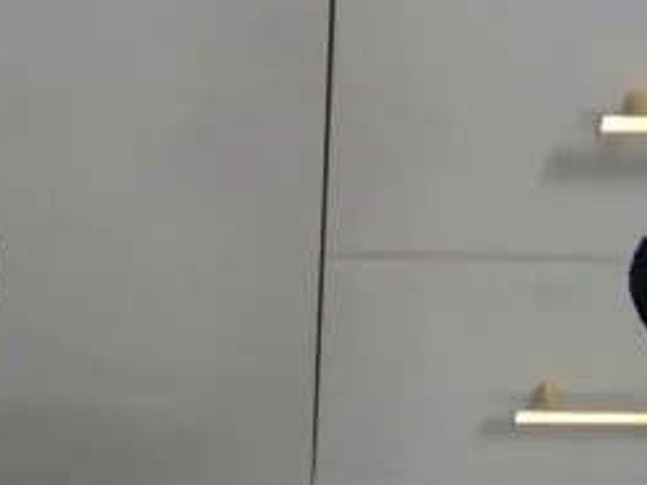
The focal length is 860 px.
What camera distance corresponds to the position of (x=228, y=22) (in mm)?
399

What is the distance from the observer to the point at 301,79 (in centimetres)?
42.3

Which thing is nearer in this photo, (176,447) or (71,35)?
(71,35)

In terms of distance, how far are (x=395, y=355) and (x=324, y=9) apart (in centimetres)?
25.6

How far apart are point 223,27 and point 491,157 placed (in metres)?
0.157

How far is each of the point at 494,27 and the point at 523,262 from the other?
6.14 inches

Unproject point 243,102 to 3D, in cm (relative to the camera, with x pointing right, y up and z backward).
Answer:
(-4.0, 6.9, -43.1)

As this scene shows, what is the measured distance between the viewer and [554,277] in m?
0.517

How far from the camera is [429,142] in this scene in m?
0.452

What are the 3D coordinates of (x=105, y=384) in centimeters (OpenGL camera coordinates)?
(-15.2, -9.9, -58.6)

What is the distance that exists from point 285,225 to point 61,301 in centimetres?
15.3

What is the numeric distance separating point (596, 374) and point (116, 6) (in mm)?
381

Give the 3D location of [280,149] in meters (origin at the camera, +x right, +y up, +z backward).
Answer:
(-0.023, 0.048, -0.451)

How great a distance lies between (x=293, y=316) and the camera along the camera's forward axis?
1.782 ft

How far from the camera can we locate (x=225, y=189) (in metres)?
0.467

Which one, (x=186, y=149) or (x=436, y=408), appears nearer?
(x=186, y=149)

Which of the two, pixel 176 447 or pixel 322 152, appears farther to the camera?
pixel 176 447

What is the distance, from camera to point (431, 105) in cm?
43.7

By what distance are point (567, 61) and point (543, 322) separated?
0.184 m

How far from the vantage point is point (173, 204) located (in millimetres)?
473

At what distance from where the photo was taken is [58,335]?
54.8cm
